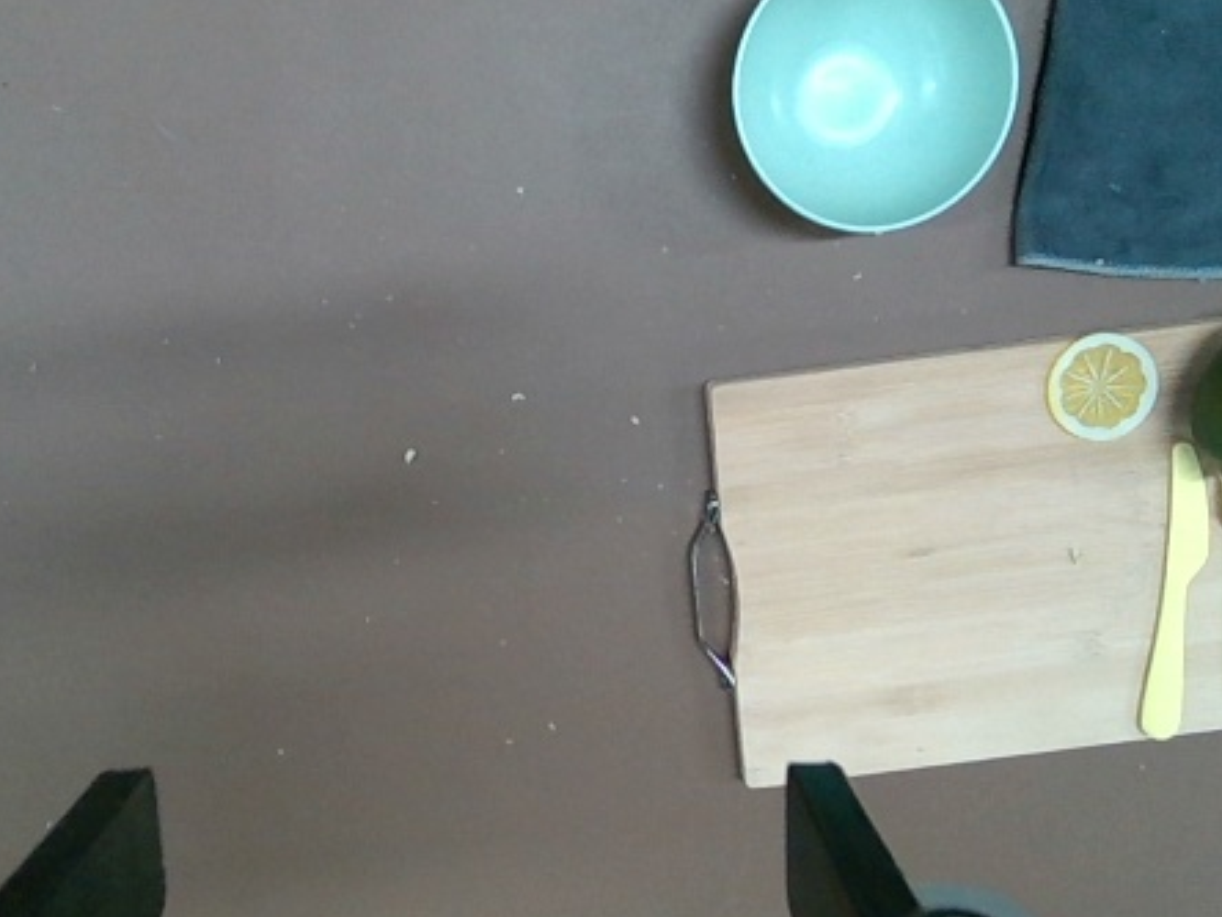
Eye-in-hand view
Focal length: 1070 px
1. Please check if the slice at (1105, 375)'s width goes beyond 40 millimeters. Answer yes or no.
Yes.
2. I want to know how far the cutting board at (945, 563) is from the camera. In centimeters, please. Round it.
58
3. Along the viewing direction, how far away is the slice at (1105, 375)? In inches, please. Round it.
22
